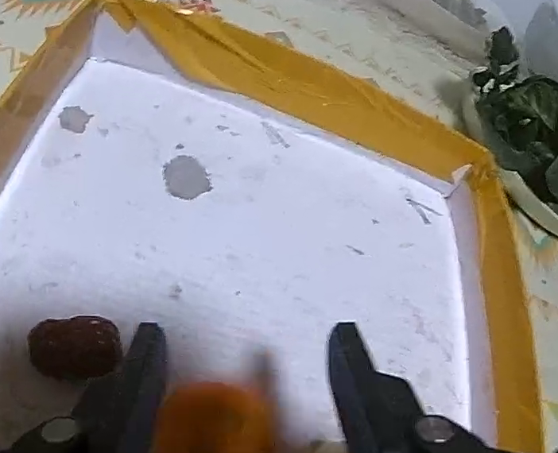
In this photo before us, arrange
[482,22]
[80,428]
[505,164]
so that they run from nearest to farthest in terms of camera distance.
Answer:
1. [80,428]
2. [505,164]
3. [482,22]

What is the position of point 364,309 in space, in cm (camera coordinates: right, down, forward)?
(3.9, 3.7, 21.6)

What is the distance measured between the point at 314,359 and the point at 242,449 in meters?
0.070

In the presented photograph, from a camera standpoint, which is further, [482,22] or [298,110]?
[482,22]

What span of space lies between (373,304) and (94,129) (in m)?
0.150

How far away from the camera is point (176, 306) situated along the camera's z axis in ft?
0.587

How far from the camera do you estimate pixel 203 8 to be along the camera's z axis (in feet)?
0.983

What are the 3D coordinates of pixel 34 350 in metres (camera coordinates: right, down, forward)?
(-0.075, 0.039, 0.135)

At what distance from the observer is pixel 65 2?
0.249m

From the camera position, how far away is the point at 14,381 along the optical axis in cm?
13.7

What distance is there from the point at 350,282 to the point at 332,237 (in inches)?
0.95

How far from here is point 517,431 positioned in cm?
18.1

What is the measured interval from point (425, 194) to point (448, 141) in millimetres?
35

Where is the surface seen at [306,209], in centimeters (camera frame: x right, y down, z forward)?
(1.3, -0.8, 23.3)

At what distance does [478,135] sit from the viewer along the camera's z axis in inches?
12.62

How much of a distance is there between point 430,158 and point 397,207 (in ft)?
0.121

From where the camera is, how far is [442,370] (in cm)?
21.6

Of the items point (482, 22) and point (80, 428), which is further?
point (482, 22)

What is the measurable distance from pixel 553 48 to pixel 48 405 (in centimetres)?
51.5

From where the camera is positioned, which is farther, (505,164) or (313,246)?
(505,164)

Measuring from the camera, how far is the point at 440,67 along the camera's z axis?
403 mm

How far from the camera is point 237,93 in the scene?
0.246m

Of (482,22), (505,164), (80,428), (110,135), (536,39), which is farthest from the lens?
(482,22)
